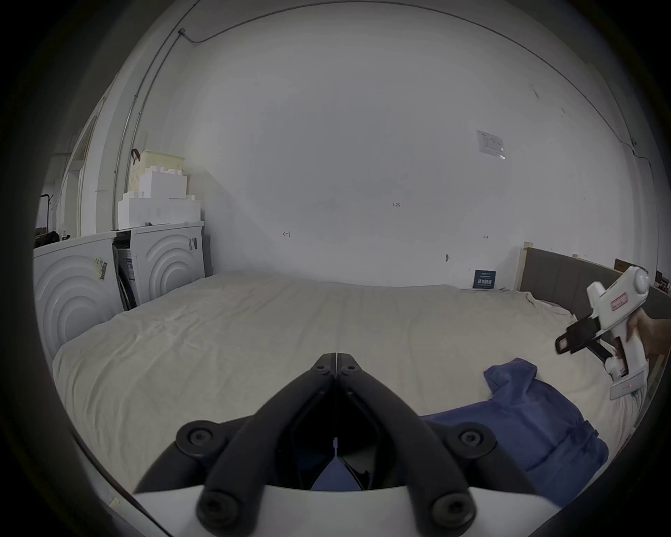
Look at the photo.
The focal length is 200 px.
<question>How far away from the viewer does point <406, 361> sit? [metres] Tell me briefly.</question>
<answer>Around 0.440 m.</answer>
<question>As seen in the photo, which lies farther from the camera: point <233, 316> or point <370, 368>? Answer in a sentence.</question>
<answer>I think point <233, 316>.</answer>
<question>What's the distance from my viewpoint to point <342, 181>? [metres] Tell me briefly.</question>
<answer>Somewhere near 1.068 m.</answer>
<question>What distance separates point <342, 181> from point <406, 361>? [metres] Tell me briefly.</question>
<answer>Roughly 0.975 m.</answer>
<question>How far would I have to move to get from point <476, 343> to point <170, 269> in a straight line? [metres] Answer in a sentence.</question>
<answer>It's about 1.439 m.</answer>
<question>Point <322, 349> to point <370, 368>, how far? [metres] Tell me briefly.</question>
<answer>Roughly 0.137 m.</answer>
